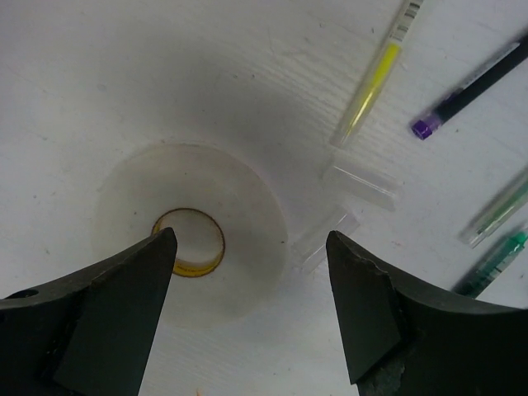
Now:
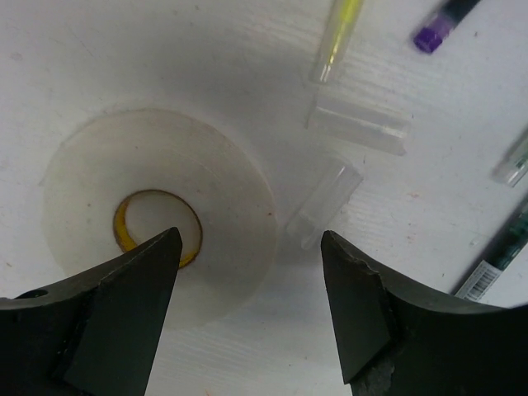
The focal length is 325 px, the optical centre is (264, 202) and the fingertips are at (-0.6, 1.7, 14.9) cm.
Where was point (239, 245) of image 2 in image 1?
[252, 264]
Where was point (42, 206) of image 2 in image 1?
[94, 208]
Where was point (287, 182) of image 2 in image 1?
[300, 219]
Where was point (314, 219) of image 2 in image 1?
[317, 252]
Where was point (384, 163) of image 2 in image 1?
[377, 215]
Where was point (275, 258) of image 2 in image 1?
[280, 279]
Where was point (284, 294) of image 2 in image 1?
[282, 310]
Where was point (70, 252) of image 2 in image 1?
[108, 250]
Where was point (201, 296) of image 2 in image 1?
[212, 303]
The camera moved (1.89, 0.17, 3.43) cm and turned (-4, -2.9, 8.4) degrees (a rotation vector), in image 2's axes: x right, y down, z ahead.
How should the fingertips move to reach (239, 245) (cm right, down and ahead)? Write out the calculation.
Same point in image 1: (252, 264)
Lens distortion: small
Corrected for the turn = (252, 264) rotated by (4, 2.9, -8.4) degrees = (276, 241)
Disparity in x = 276 − 239 = 37 px
Pixels from centre = 276 − 264 = 12 px
Depth = (focal length × move right − pixels from centre × move ahead) ÷ disparity = (325 × 1.89 − 12 × 3.43) ÷ 37 = (614.25 − 41.16) ÷ 37 = 573.09 ÷ 37 = 15.5 cm
Right of the camera = (x − centre x) × depth ÷ focal length = (239 − 264) × 15.5 ÷ 325 = -1.2 cm
Down from the camera = (y − centre y) × depth ÷ focal length = (245 − 202) × 15.5 ÷ 325 = 2.1 cm
From the fingertips = (right, down, depth) − fingertips = (-1.2, 2.1, 15.5) − (-0.6, 1.7, 14.9) = (-0.6, 0.4, 0.6) cm
Between the fingers? yes
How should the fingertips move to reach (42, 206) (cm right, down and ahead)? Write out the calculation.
Same point in image 1: (94, 208)
Lens distortion: small
Corrected for the turn = (94, 208) rotated by (4, 2.9, -8.4) degrees = (116, 208)
Disparity in x = 116 − 42 = 74 px
Pixels from centre = 116 − 264 = -148 px
Depth = (focal length × move right − pixels from centre × move ahead) ÷ disparity = (325 × 1.89 − (-148) × 3.43) ÷ 74 = (614.25 − (-507.64)) ÷ 74 = 1121.89 ÷ 74 = 15.2 cm
Right of the camera ≈ -10.6 cm
Down from the camera ≈ 0.2 cm
From the fingertips = (right, down, depth) − fingertips = (-10.6, 0.2, 15.2) − (-0.6, 1.7, 14.9) = (-10.0, -1.5, 0.3) cm
Between the fingers? no
